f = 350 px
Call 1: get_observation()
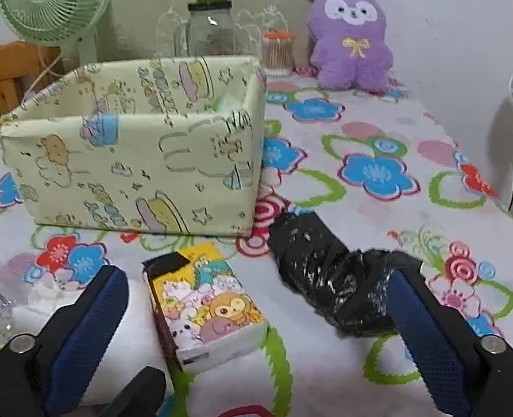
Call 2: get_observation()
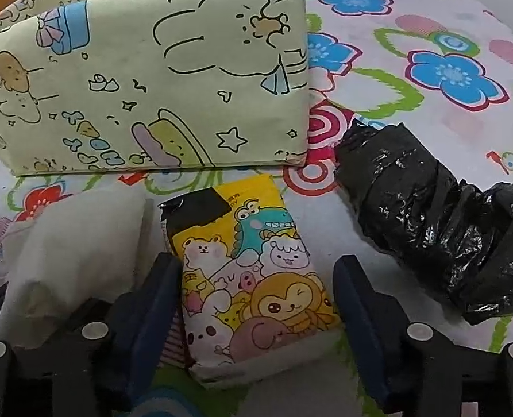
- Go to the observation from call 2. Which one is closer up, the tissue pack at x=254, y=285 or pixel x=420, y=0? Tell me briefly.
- The tissue pack at x=254, y=285, by the look of it.
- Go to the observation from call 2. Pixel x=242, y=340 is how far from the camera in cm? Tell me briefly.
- 10 cm.
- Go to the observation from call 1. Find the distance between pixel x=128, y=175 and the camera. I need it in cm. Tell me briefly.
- Somewhere near 23 cm.
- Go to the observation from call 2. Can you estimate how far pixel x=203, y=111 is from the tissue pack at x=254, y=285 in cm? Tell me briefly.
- Estimated: 8 cm.
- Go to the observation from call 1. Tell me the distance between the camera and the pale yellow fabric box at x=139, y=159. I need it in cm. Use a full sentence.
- The pale yellow fabric box at x=139, y=159 sits about 22 cm away.
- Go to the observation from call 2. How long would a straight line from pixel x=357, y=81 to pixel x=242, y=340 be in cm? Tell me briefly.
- It comes to 19 cm.
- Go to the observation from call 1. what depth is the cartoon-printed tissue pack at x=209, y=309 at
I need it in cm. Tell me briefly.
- Somewhere near 18 cm.
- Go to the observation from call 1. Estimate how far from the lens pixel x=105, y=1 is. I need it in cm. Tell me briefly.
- Approximately 43 cm.
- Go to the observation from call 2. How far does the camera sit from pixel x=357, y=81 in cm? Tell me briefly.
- Roughly 22 cm from the viewpoint.
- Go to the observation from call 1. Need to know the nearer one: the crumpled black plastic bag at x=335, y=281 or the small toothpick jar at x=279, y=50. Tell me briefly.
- Pretty sure it's the crumpled black plastic bag.
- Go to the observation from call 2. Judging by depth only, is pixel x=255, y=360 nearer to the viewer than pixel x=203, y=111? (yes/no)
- yes
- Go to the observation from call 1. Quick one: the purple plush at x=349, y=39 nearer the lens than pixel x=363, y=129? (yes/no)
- no
